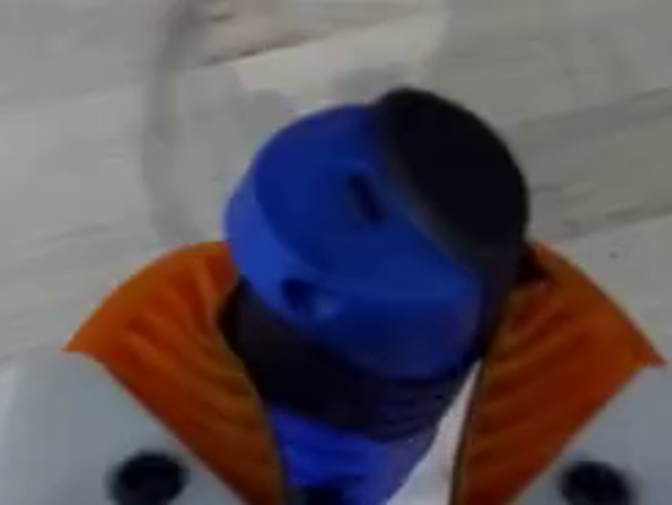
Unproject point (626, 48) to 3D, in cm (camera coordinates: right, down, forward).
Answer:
(10.2, -7.2, 34.9)

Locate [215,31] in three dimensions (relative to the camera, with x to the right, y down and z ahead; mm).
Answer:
(-42, -77, 349)

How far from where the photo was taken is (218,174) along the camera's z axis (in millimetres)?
363

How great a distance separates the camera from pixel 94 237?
0.369 metres

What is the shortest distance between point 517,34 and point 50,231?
7.17 inches

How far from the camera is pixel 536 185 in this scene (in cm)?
36.3

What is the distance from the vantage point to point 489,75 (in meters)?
0.352

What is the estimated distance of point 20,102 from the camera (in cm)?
35.6

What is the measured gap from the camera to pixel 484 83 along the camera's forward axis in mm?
353

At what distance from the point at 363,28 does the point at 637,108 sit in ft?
0.335

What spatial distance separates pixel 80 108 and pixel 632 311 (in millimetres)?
215

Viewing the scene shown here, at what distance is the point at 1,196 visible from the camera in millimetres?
365

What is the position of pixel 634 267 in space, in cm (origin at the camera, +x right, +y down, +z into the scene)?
(11.1, 0.5, 37.0)

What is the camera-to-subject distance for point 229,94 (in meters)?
0.355

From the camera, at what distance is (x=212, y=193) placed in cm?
36.4
